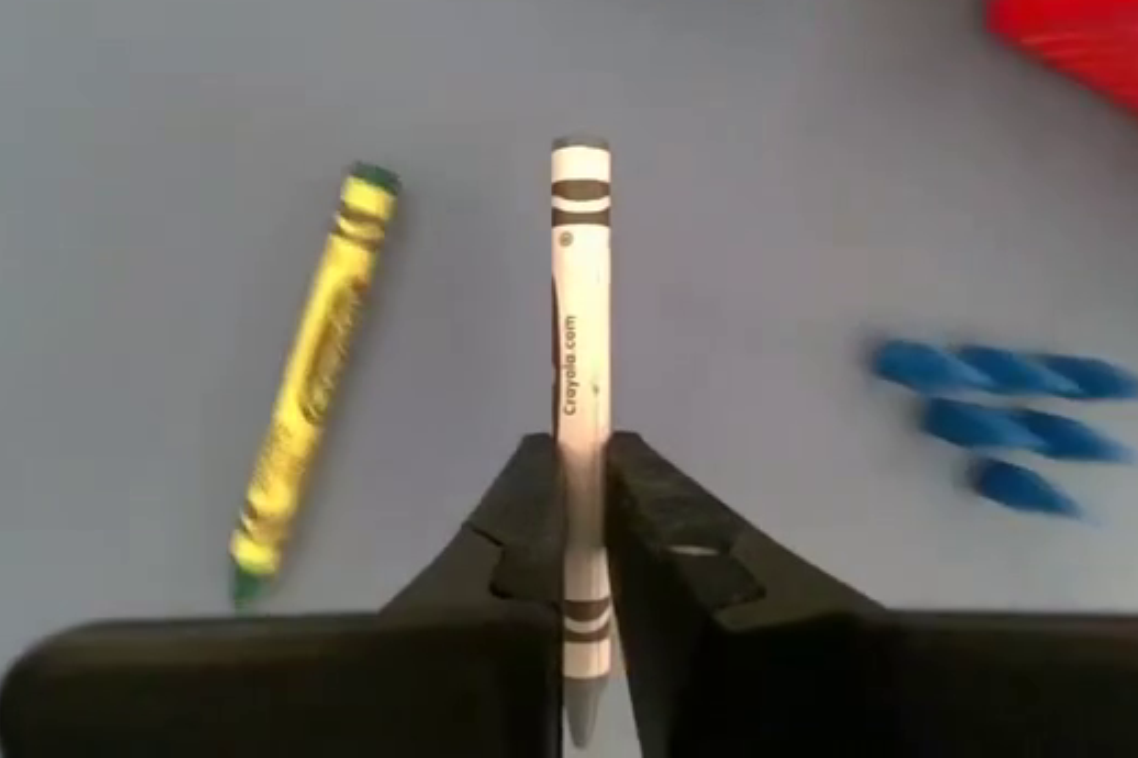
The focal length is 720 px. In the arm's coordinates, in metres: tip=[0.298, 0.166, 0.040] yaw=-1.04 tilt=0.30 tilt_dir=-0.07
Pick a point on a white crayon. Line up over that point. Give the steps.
White crayon: pixel (578, 385)
Going straight down, the gripper lands at: (529, 428)
Gap right in the image ≈ -0.003 m
Gap up in the image ≈ 0.017 m
Image right, in the arm's axes = (cos(yaw), sin(yaw)) = (cos(-1.04), sin(-1.04)) = (0.506, -0.862)
Image up, in the arm's axes = (-sin(yaw), cos(yaw)) = (0.862, 0.506)
Move = gap right · image right + gap up · image up = -0.003 · (0.506, -0.862) + 0.017 · (0.862, 0.506) = (0.013, 0.011) m
New position = tip + move = (0.298, 0.166) + (0.013, 0.011) = (0.311, 0.177) m
Distance to move = √(0.013² + 0.011²) = 0.017 m
Lined up before moving (within 0.02 m)? 0.017 < 0.02, so yes
